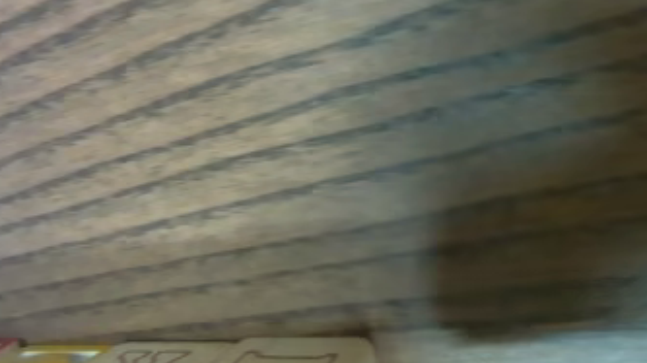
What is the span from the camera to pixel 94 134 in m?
0.13

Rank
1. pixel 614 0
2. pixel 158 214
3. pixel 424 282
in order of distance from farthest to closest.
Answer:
pixel 158 214, pixel 424 282, pixel 614 0

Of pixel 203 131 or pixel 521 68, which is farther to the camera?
pixel 203 131

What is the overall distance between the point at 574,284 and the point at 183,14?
0.08 meters

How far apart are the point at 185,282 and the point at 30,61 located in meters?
0.05

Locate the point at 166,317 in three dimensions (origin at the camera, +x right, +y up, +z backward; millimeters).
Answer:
(-32, -29, -137)

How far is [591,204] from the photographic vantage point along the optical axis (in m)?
0.09

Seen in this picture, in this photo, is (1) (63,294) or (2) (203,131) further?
(1) (63,294)

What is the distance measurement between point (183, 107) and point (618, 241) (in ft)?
0.26

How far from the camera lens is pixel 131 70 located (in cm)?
12.5

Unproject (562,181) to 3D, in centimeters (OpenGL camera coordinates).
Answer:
(3.7, 0.0, -9.4)

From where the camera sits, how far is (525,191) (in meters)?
0.10

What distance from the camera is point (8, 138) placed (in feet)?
0.47

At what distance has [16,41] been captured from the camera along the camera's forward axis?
13.5 centimetres

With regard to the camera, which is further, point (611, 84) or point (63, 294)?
point (63, 294)

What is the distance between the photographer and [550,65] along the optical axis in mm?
91

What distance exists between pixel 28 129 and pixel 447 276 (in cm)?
9.1

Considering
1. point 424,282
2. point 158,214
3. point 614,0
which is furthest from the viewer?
point 158,214

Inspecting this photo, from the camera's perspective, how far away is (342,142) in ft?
0.36

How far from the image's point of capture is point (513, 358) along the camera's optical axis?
105 mm

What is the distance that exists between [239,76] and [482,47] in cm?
4.3

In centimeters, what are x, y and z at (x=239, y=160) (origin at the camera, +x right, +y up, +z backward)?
(-1.5, 0.4, -11.9)
